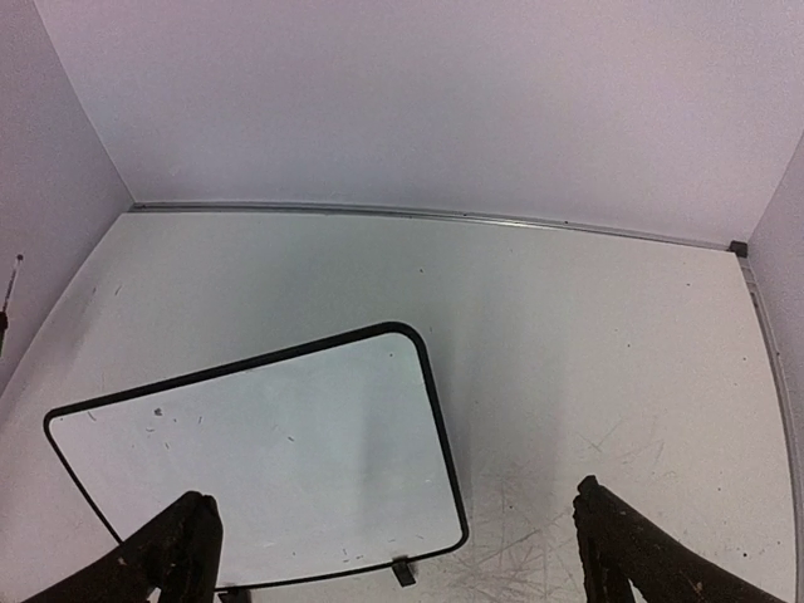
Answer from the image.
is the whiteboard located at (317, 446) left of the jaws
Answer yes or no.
Yes.

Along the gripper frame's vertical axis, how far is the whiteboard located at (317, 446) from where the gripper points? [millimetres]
Down 119 millimetres.

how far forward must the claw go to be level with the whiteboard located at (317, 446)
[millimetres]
141 millimetres.

